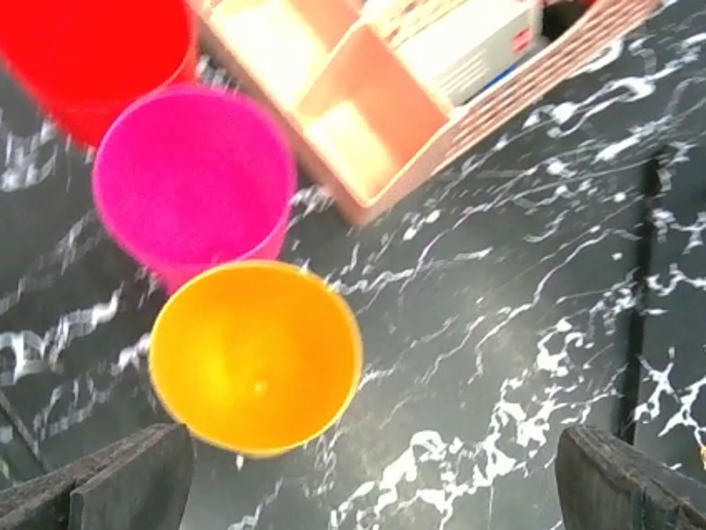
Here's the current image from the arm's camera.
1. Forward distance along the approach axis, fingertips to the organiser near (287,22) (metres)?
0.387 m.
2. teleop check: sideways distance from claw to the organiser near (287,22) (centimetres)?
Left 6.6 cm.
